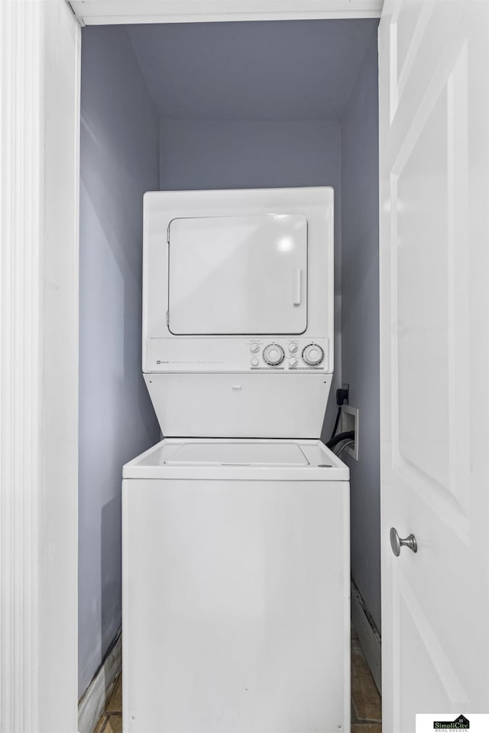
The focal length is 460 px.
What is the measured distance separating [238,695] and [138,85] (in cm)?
240

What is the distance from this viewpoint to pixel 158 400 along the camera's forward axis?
1861 millimetres

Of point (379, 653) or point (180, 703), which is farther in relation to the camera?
point (379, 653)

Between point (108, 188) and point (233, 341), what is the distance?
714mm

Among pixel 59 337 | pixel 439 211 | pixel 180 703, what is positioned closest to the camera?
pixel 439 211

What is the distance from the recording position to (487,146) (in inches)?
19.2

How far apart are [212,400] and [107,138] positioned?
1037mm

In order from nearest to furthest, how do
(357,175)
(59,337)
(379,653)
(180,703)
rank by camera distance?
(59,337) → (180,703) → (379,653) → (357,175)

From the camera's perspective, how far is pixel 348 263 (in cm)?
237

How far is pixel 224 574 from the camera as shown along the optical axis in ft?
4.43

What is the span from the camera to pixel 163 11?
937 mm

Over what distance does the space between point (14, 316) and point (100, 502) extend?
922 mm

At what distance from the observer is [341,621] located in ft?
4.38

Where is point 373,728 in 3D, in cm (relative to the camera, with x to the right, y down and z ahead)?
(41, 114, 146)

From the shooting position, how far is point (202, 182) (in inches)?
99.8

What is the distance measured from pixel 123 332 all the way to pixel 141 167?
0.84 metres

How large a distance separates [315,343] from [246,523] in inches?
29.0

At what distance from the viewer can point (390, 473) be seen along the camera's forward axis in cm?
95

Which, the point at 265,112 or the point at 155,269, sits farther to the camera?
the point at 265,112

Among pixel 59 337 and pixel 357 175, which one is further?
pixel 357 175

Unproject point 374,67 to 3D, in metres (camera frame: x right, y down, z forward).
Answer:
(0.52, -1.21, 1.87)

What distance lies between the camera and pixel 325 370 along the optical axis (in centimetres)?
176

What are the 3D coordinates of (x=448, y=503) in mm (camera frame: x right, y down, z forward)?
(280, 188, 633)
